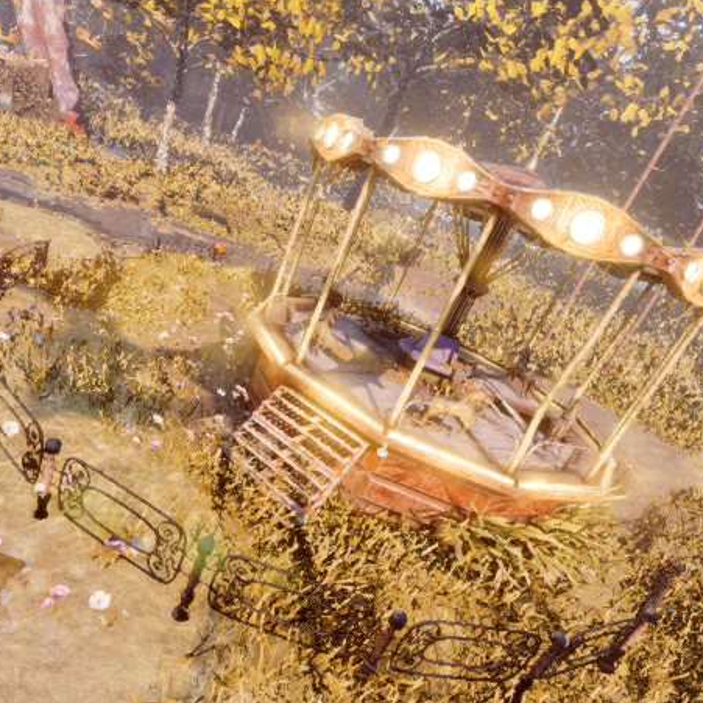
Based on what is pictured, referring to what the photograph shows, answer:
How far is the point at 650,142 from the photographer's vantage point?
183 ft

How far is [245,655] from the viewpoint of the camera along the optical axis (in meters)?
4.72

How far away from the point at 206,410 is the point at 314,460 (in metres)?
2.94

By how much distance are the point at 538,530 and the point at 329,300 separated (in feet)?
22.1

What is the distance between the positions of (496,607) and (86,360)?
314 inches

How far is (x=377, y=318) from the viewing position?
14.0 meters

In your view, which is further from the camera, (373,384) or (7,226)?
(7,226)

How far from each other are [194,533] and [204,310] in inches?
298

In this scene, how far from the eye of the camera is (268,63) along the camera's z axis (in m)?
24.2

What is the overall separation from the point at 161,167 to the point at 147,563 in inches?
1060

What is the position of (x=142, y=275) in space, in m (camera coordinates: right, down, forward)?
(-5.44, -1.95, 12.54)

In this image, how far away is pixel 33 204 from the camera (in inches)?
690

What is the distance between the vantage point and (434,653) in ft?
20.4

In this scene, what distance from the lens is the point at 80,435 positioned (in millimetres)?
6734

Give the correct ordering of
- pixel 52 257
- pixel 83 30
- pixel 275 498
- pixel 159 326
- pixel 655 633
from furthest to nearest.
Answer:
pixel 83 30, pixel 52 257, pixel 159 326, pixel 655 633, pixel 275 498

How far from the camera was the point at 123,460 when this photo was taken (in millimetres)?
6780

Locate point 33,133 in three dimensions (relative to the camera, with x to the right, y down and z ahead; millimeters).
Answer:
(-18613, -12658, 28161)

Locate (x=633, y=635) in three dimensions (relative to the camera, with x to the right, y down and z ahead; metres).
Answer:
(3.64, 3.73, 6.70)

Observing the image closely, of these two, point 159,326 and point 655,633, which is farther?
point 159,326

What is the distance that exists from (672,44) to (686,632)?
5064 cm

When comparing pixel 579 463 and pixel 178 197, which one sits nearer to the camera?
pixel 579 463

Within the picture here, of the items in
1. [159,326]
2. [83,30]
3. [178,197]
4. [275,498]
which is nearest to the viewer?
[275,498]

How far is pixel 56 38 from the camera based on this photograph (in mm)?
28644
